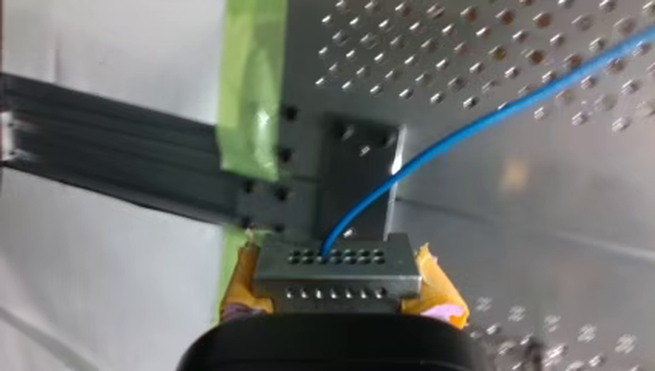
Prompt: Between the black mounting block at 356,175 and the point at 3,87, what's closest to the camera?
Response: The black mounting block at 356,175.

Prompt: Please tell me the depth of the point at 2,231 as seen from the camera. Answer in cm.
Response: 50.9 centimetres.

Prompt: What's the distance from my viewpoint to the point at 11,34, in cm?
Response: 44.6 centimetres.

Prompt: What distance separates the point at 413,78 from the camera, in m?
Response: 0.292 metres.

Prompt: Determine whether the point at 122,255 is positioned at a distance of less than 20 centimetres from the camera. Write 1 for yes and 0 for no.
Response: 0

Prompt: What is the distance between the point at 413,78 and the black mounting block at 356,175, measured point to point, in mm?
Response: 73 millimetres.

